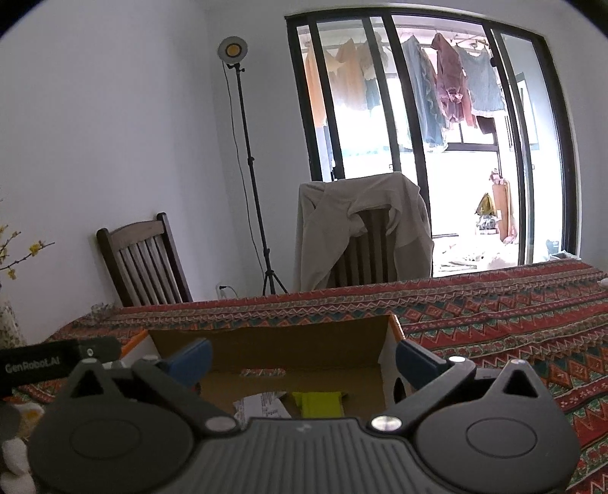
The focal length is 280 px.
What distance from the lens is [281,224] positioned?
184.5cm

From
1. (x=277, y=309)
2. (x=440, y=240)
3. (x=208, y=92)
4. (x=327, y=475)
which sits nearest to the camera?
(x=327, y=475)

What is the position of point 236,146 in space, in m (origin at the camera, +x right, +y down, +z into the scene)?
(-0.462, -0.858, 1.710)

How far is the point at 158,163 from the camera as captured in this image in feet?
3.568

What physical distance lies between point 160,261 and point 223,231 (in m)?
0.749

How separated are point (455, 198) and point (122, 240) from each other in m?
3.525

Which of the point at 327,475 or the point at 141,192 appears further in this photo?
the point at 141,192

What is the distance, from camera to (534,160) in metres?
1.603

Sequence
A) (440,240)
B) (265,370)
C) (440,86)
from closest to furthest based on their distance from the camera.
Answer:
(265,370) < (440,86) < (440,240)

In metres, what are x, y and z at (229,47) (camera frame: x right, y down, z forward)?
(-0.448, -1.344, 1.225)

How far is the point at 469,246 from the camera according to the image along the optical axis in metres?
3.014

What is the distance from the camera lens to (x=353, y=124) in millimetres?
1781

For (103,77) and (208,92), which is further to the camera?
(208,92)

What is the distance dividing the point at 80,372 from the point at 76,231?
2.829 ft

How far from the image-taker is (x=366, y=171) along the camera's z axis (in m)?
1.873

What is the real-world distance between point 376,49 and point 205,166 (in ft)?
4.855

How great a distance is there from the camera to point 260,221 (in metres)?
1.662

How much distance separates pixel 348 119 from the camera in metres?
1.772

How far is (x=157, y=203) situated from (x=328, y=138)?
4.002ft

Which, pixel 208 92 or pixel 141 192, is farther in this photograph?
pixel 208 92

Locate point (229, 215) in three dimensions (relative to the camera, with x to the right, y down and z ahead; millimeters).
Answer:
(-514, -403, 1845)

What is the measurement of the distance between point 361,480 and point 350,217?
1.073 metres

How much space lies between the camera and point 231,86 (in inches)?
62.18
